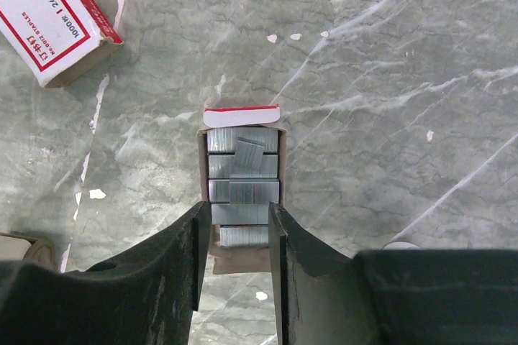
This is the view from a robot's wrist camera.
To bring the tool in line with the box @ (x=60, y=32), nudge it left.
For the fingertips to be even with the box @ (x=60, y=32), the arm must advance 1.7 in.
